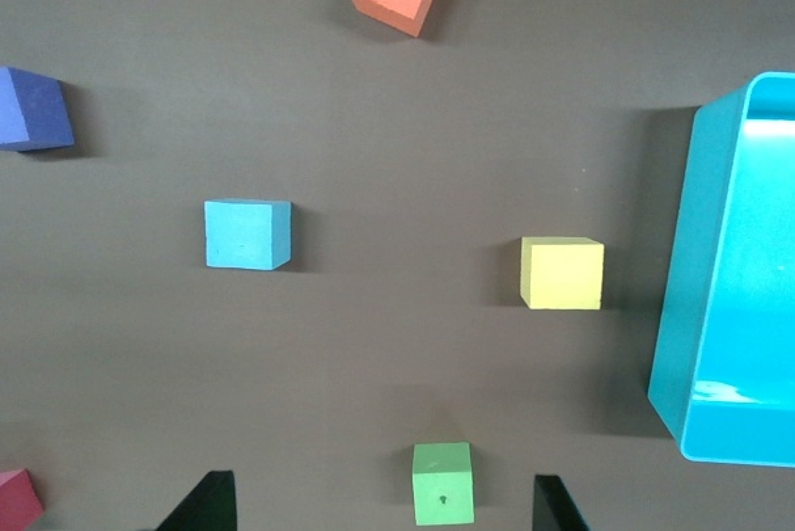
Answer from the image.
The blue cube @ <249, 232> lies roughly 0.347 meters from the fingertips.
The green cube @ <443, 488> lies roughly 0.366 meters from the fingertips.
